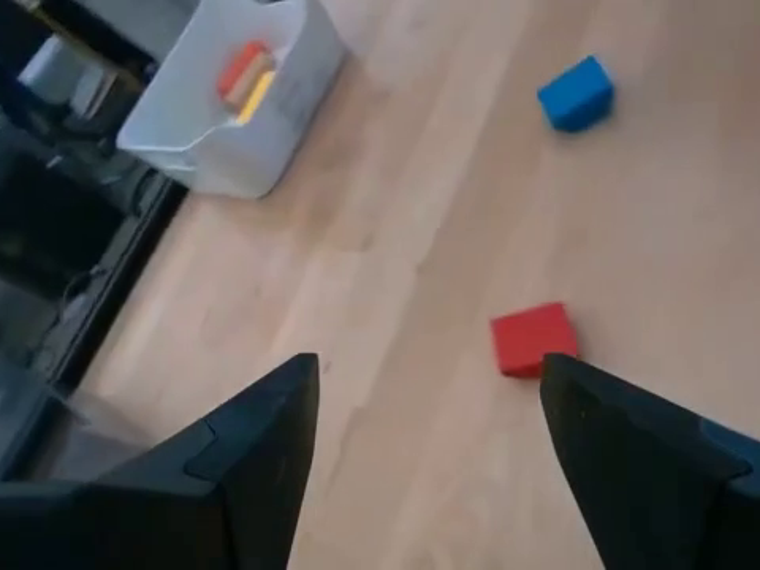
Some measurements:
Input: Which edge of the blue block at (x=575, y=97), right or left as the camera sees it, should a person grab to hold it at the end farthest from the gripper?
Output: right
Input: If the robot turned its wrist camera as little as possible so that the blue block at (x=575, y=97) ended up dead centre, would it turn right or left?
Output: right
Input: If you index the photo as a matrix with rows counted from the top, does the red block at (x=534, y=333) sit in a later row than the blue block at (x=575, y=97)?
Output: yes
